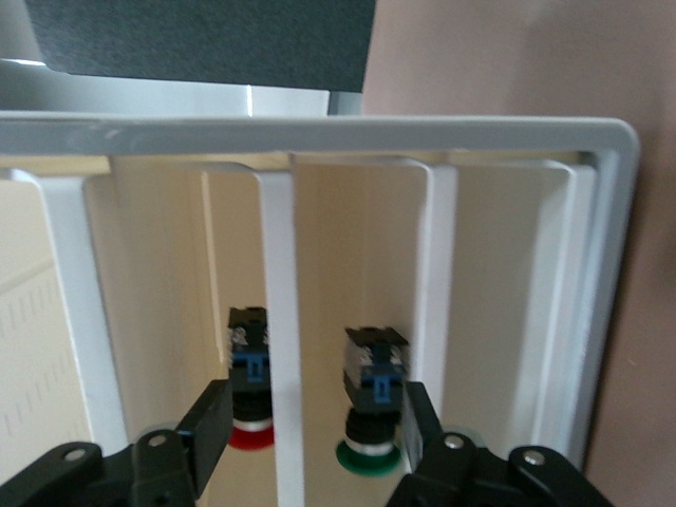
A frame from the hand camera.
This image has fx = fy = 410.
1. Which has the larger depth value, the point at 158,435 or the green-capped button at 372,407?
The green-capped button at 372,407
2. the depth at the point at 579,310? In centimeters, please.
Approx. 19.2 centimeters
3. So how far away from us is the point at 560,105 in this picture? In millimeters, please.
Approx. 226 millimeters
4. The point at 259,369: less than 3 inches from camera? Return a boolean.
False
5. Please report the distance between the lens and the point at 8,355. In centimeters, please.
Approx. 21.1 centimeters
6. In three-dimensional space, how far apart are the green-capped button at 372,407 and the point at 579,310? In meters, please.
Approx. 0.115 meters
